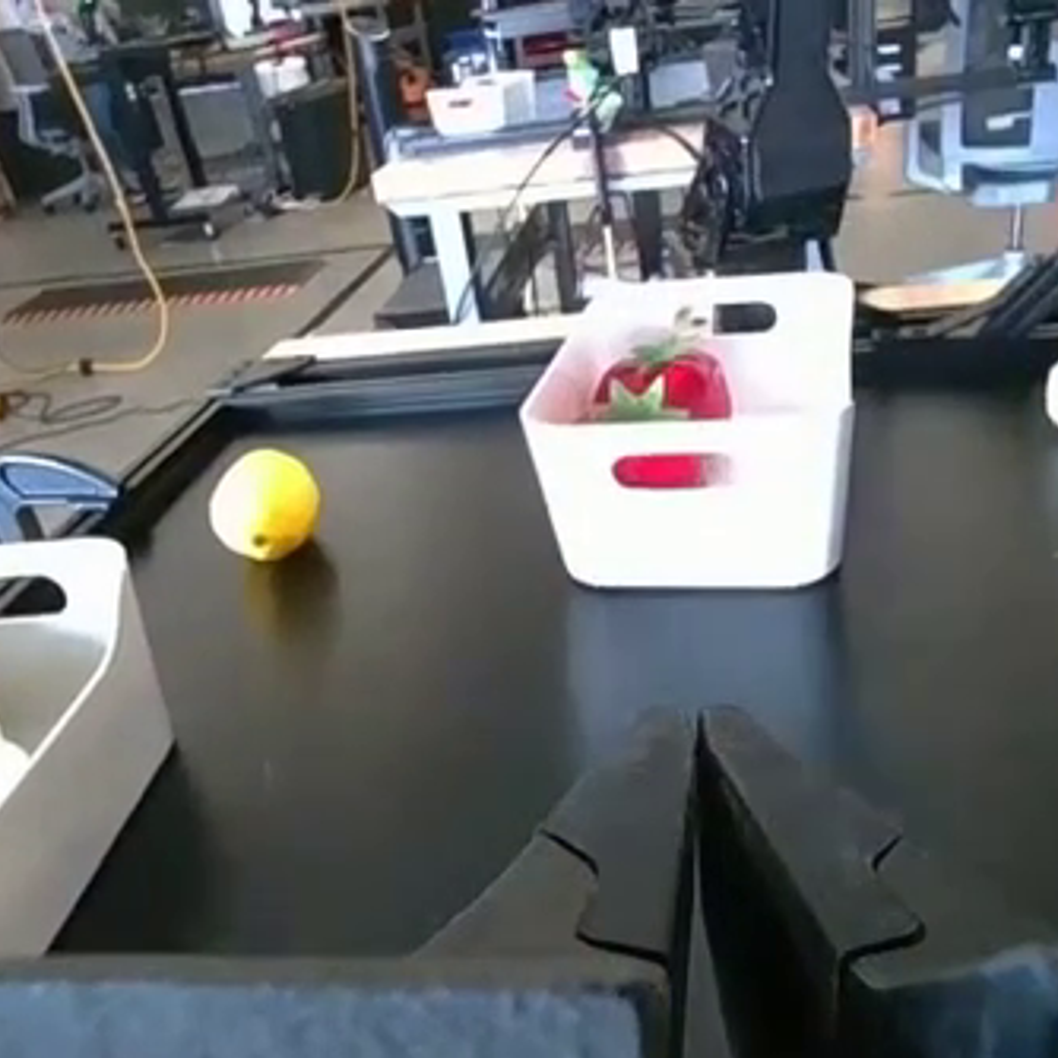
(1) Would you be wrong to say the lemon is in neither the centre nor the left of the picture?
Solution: yes
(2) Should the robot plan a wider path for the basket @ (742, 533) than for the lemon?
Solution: yes
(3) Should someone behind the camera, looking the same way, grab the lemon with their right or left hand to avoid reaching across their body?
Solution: left
